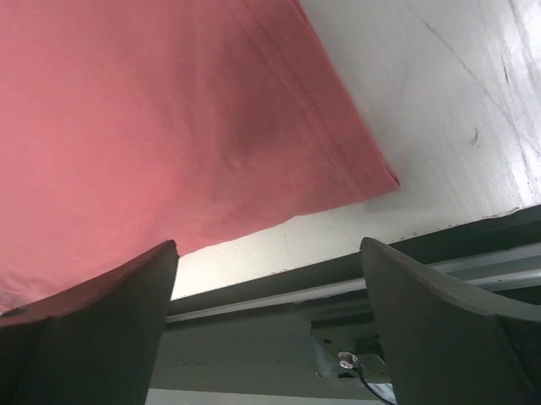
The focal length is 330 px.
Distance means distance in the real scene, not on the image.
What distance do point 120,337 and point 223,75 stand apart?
106 millimetres

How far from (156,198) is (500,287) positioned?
0.659 ft

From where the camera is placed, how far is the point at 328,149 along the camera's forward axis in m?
0.146

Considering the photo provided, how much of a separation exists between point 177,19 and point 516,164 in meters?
0.143

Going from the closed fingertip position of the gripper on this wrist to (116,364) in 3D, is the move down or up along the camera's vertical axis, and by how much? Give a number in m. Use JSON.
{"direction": "down", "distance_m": 0.026}

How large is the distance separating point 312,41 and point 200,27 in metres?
0.045

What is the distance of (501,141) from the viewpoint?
121mm

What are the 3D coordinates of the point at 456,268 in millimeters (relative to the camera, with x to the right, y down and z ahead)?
(103, 35, 182)

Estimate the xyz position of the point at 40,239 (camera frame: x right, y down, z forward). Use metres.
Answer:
(-0.216, 0.031, 0.307)

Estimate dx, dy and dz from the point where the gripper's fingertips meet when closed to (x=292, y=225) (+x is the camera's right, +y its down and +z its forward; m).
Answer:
(0.013, -0.006, 0.037)

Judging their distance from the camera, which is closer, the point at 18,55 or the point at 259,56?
the point at 259,56

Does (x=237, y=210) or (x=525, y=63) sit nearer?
(x=525, y=63)

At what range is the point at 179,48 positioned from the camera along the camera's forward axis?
0.139 meters

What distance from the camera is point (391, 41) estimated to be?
11.2 centimetres

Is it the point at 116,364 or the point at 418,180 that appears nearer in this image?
the point at 116,364

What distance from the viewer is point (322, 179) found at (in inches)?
6.19

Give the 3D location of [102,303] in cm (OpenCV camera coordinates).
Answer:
(-4.3, 2.5, 8.4)

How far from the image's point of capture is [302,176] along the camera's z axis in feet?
0.527

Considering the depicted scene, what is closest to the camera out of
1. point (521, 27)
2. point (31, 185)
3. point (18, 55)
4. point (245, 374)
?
point (521, 27)

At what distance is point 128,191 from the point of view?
0.214m

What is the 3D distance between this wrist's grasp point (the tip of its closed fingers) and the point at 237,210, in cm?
4.9

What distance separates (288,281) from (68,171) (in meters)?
0.168

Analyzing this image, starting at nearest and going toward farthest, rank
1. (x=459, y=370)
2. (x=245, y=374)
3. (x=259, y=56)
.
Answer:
(x=459, y=370) < (x=259, y=56) < (x=245, y=374)

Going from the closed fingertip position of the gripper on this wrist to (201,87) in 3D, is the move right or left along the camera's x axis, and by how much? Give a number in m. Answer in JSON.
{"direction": "left", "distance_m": 0.029}

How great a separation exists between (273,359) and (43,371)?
27.9 cm

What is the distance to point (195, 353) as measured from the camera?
0.364 m

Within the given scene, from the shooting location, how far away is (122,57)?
0.151 metres
